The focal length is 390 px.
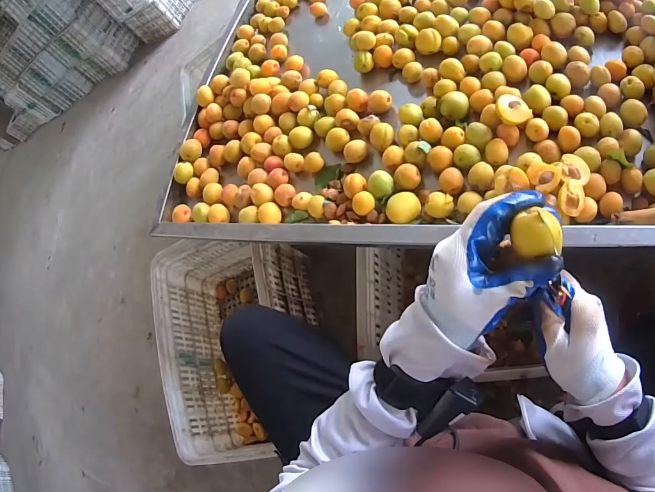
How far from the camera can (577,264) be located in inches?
30.56

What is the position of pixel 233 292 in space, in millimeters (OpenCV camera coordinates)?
(-281, 136, 1133)

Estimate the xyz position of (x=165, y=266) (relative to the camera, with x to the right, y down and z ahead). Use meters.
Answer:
(-0.435, 0.056, 0.977)

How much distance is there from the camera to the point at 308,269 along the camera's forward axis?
1049mm

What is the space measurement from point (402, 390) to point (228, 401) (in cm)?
80.1

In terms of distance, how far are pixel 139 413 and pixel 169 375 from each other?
0.533 meters

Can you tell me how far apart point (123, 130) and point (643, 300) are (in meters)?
2.169

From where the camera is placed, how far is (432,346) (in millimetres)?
301

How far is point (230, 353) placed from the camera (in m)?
0.521

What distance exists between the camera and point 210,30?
1.604m

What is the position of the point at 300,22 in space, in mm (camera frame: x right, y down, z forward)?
(-91, -531, 841)

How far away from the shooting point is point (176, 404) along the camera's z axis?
834mm

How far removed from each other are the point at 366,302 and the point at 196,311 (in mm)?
568

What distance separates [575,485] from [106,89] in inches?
110.13

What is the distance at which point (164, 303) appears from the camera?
3.087 ft

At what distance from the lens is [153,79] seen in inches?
70.48

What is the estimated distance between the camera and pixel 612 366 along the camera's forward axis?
273 millimetres
